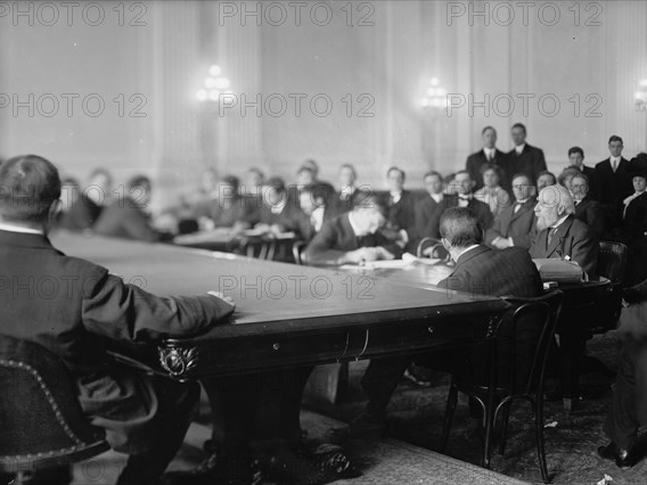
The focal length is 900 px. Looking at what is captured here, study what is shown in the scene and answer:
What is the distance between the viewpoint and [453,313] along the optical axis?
11.0ft

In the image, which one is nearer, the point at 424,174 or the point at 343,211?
the point at 424,174

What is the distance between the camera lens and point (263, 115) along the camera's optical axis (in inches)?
356

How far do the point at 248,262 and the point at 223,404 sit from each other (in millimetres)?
1680

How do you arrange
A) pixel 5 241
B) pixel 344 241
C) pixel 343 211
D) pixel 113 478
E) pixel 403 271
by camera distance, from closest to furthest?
pixel 5 241
pixel 113 478
pixel 403 271
pixel 344 241
pixel 343 211

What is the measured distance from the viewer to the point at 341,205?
726 centimetres

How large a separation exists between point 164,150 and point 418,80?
360 cm

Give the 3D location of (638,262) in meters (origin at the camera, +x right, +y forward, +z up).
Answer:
(1.34, 3.82, -0.08)

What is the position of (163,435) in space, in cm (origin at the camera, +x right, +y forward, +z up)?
(-57, 319, -68)

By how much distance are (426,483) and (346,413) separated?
0.95 meters

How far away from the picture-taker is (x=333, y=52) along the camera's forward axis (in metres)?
6.59

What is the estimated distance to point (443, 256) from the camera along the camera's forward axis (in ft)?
17.5

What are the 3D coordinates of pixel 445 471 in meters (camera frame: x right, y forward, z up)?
(0.52, 3.81, -0.97)

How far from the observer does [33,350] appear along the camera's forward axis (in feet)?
9.09

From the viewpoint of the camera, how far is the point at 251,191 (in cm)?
894

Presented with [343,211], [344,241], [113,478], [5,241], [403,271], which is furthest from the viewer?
[343,211]

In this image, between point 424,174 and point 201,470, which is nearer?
point 201,470

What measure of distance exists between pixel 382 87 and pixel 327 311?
3.23m

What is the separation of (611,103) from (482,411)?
4.96ft

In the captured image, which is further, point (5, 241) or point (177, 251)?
point (177, 251)

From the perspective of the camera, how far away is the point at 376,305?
3372 millimetres

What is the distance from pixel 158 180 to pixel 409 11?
390cm

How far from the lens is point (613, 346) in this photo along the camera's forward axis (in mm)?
3776
